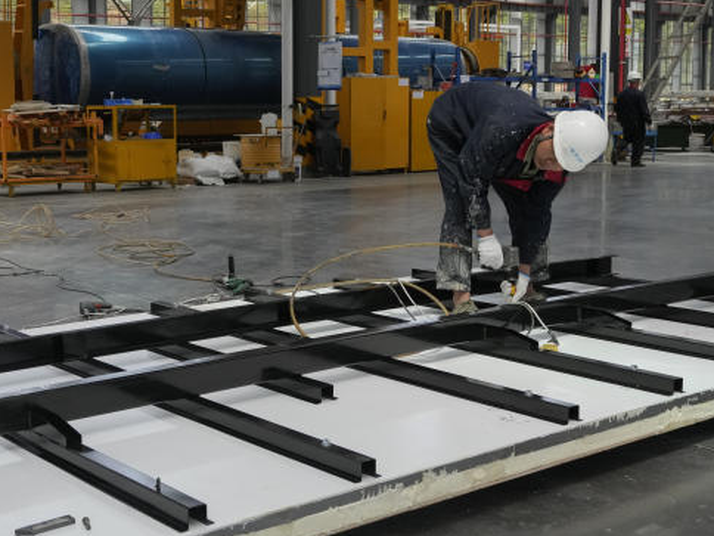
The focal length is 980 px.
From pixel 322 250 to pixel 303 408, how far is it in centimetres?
432

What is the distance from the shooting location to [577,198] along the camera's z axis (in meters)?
12.0

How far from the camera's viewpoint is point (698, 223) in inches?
377

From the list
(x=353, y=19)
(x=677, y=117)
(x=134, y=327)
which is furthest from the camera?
(x=677, y=117)

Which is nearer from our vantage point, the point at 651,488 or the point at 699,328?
the point at 651,488

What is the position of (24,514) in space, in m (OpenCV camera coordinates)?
(-0.80, 0.59, 2.31)

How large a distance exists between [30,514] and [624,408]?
183 centimetres

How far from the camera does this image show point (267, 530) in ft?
7.36

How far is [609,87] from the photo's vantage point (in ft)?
59.9

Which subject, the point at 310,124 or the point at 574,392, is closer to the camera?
the point at 574,392

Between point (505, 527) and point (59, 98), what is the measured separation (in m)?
13.5

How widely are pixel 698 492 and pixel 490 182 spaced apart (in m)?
1.98

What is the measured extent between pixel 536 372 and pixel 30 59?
12.7 metres

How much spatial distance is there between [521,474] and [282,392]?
0.92 m

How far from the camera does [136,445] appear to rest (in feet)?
9.29

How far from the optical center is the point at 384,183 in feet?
45.8

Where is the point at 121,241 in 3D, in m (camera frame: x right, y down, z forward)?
(-1.94, -0.22, 7.91)

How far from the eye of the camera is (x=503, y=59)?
28583 millimetres

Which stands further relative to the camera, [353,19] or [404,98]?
[353,19]

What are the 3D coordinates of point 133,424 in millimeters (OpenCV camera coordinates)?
(-699, 490, 3022)

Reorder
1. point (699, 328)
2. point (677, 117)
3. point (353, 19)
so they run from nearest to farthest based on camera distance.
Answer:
point (699, 328)
point (353, 19)
point (677, 117)

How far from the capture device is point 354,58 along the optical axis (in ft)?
55.3

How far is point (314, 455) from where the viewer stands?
2613mm
